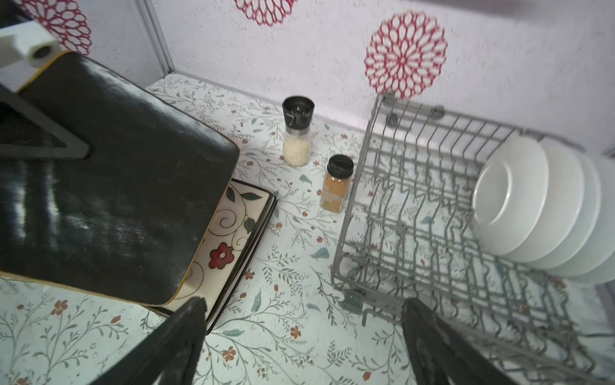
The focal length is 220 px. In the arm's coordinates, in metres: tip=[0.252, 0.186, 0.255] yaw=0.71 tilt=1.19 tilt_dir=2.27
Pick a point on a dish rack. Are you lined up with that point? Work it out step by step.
Dish rack: at (408, 250)
Going straight down, the gripper lands at: (299, 363)
Gap right in the image ≈ 0.193 m
Gap up in the image ≈ 0.148 m
Image right, in the arm's axes = (cos(yaw), sin(yaw)) = (cos(0.71), sin(0.71)) = (0.758, 0.652)
Image up, in the arm's axes = (-sin(yaw), cos(yaw)) = (-0.652, 0.758)
Move = gap right * image right + gap up * image up = 0.193 * (0.758, 0.652) + 0.148 * (-0.652, 0.758) = (0.050, 0.238) m
Goal = tip + move = (0.252, 0.186) + (0.050, 0.238) = (0.302, 0.424) m
Length of the move = sqrt(0.050^2 + 0.238^2) = 0.243 m
Lined up (within 0.02 m)? 0.243 >= 0.02, so no
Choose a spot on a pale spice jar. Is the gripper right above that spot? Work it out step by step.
Pale spice jar: at (340, 166)
Going straight down, the gripper lands at: (299, 363)
Gap right in the image ≈ 0.064 m
Gap up in the image ≈ 0.231 m
Image right, in the arm's axes = (cos(yaw), sin(yaw)) = (cos(0.71), sin(0.71)) = (0.758, 0.652)
Image up, in the arm's axes = (-sin(yaw), cos(yaw)) = (-0.652, 0.758)
Move = gap right * image right + gap up * image up = 0.064 * (0.758, 0.652) + 0.231 * (-0.652, 0.758) = (-0.102, 0.217) m
Goal = tip + move = (0.252, 0.186) + (-0.102, 0.217) = (0.150, 0.403) m
Length of the move = sqrt((-0.102)^2 + 0.217^2) = 0.240 m
Lined up (within 0.02 m)? 0.240 >= 0.02, so no
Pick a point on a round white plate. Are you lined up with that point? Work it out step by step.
Round white plate: at (509, 195)
Going straight down, the gripper lands at: (299, 363)
Gap right in the image ≈ 0.308 m
Gap up in the image ≈ 0.174 m
Image right, in the arm's axes = (cos(yaw), sin(yaw)) = (cos(0.71), sin(0.71)) = (0.758, 0.652)
Image up, in the arm's axes = (-sin(yaw), cos(yaw)) = (-0.652, 0.758)
Move = gap right * image right + gap up * image up = 0.308 * (0.758, 0.652) + 0.174 * (-0.652, 0.758) = (0.120, 0.333) m
Goal = tip + move = (0.252, 0.186) + (0.120, 0.333) = (0.372, 0.519) m
Length of the move = sqrt(0.120^2 + 0.333^2) = 0.354 m
Lined up (within 0.02 m)? 0.354 >= 0.02, so no
